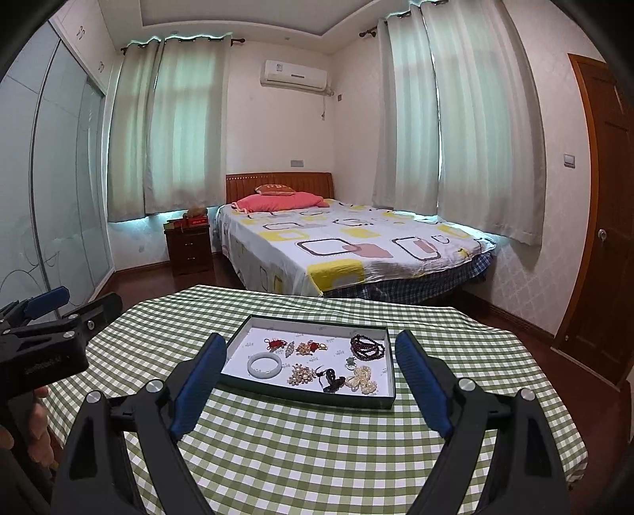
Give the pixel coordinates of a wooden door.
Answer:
[606, 238]

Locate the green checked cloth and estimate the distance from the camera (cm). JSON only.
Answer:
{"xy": [317, 456], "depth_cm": 26.9}

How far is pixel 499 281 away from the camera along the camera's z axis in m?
1.326

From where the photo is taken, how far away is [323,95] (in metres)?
2.581

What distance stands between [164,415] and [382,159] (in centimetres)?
249.1

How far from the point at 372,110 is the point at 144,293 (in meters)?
2.881

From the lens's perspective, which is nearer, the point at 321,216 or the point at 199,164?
the point at 321,216

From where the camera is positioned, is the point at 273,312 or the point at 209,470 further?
the point at 273,312

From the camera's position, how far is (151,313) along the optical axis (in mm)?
617

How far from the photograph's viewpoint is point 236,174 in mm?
2458

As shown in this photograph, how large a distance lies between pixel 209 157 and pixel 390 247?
6.885ft

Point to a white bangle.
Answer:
[264,365]

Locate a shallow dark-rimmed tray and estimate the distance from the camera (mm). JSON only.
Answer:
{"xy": [309, 398], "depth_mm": 359}

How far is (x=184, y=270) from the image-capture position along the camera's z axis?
2.185 m

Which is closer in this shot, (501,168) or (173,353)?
(173,353)

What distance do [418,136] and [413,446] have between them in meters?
2.077

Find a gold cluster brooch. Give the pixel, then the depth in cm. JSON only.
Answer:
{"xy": [302, 374], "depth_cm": 41.7}

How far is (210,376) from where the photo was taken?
93 mm

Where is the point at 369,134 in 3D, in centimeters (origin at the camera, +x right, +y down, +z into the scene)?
(65.2, -148.3, 225.9)

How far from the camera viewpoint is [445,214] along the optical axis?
1.623 meters

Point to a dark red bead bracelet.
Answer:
(367, 347)

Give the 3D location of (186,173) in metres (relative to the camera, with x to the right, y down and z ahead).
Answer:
(-1.277, -1.025, 2.150)

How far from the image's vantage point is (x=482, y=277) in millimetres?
1428
